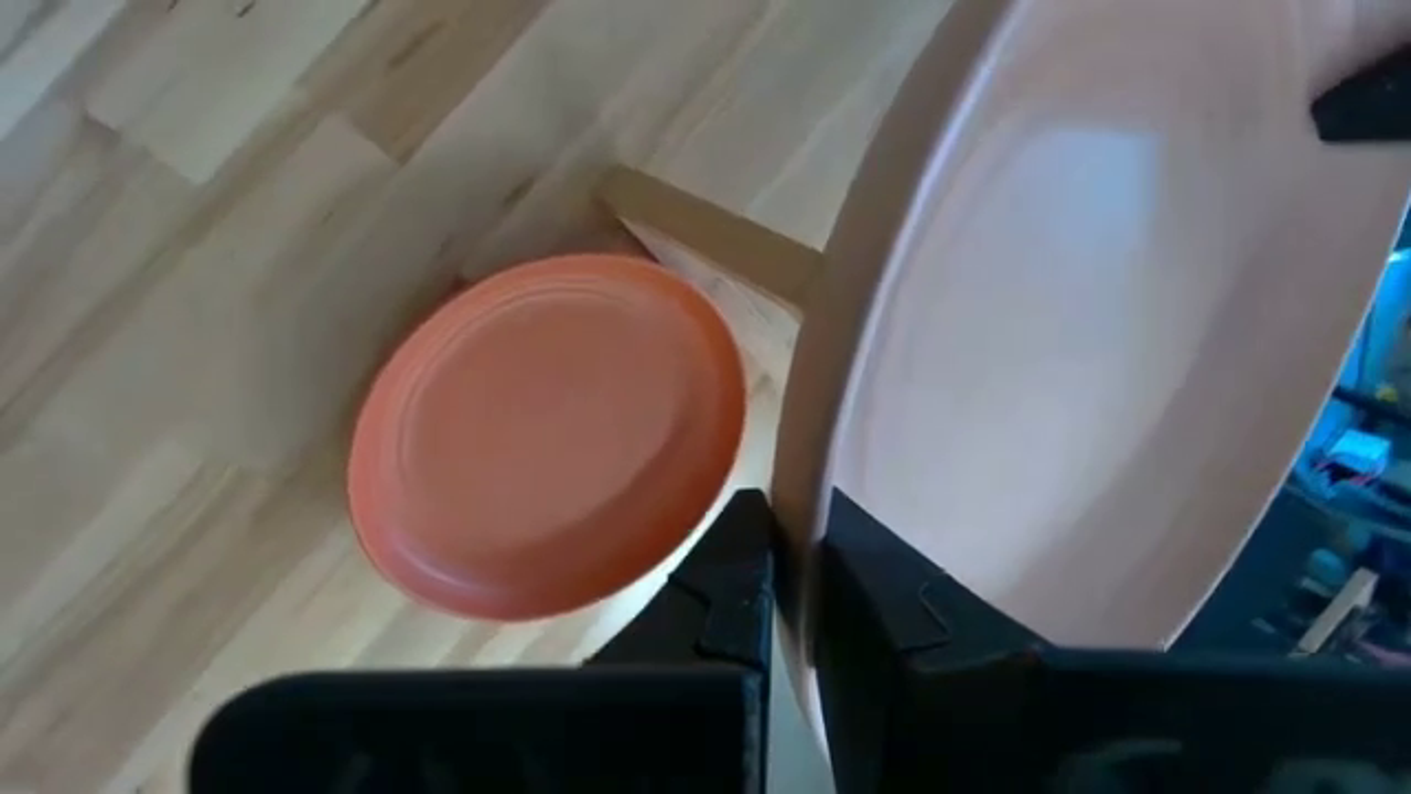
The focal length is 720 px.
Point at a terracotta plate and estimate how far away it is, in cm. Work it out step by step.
Position in the image: (552, 431)
Edge pixels: (399, 585), (694, 290)
Apparent size = √((694 - 399)² + (585 - 290)²) = 417 px
Real size ≈ 19.3 cm
Depth = focal length · real size / apparent size = 720 · 19.3 / 417 = 33.3 cm
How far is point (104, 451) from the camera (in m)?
0.27
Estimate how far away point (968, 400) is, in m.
0.13
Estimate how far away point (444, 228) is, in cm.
29.6
